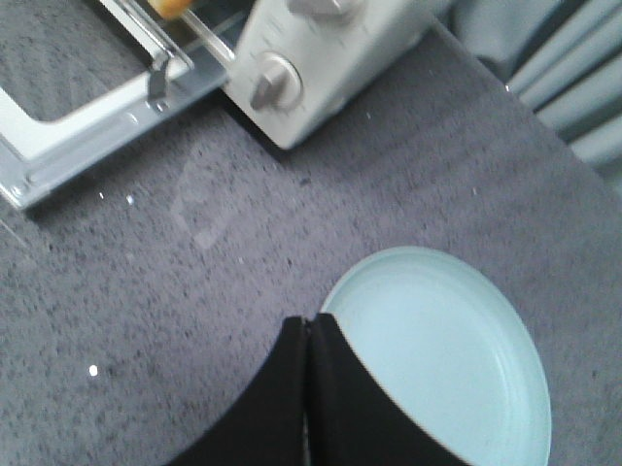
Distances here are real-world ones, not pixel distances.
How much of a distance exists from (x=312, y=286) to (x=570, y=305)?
0.270m

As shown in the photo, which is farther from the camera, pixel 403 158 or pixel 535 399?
pixel 403 158

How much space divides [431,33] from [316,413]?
1.763ft

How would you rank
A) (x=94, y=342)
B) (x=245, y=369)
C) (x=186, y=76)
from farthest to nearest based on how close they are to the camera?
(x=186, y=76) > (x=245, y=369) > (x=94, y=342)

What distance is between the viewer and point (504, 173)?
0.497m

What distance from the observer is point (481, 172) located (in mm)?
483

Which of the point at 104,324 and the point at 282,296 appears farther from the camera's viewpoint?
the point at 282,296

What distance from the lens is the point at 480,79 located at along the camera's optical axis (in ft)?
1.799

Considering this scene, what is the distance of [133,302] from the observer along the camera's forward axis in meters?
0.293

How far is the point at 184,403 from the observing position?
28.2cm

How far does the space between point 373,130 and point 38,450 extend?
345 mm

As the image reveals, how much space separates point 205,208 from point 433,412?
22.1 cm

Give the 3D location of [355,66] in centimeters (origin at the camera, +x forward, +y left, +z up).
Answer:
(27.6, -2.3, 9.1)

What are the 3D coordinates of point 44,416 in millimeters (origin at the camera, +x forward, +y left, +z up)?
(252, 142, -101)

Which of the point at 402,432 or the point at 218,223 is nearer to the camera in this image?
the point at 402,432

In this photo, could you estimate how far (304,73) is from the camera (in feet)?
0.958

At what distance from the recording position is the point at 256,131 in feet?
1.266

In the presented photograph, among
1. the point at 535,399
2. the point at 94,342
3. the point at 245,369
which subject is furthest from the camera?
the point at 535,399

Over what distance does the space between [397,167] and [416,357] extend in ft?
0.559

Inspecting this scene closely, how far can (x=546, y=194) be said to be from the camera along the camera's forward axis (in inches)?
20.13

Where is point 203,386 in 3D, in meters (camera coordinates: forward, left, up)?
(0.290, 0.068, -0.100)

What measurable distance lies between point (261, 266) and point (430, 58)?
32.5 centimetres

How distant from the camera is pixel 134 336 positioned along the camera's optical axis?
28.6 cm
